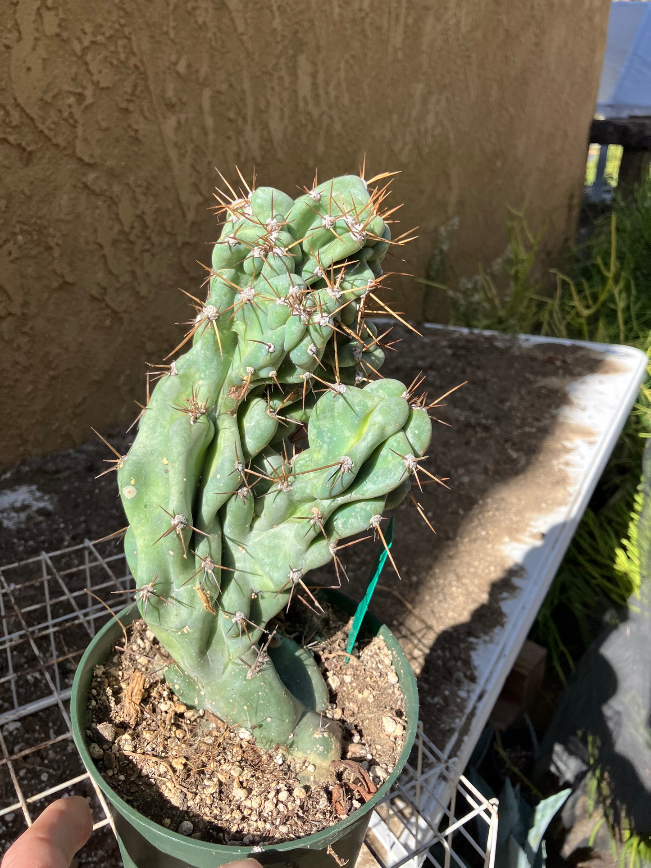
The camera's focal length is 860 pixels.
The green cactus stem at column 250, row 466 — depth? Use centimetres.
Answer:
38 cm, roughly.
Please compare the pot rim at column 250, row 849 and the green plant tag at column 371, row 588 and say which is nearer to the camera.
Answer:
That's the pot rim.
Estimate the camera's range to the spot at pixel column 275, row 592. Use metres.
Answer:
The camera is 0.38 m from the spot at pixel column 275, row 592.
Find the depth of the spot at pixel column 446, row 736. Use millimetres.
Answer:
517 mm.
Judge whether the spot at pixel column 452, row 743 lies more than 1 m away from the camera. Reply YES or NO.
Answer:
NO
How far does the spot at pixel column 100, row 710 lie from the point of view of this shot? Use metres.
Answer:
0.40 m or so.
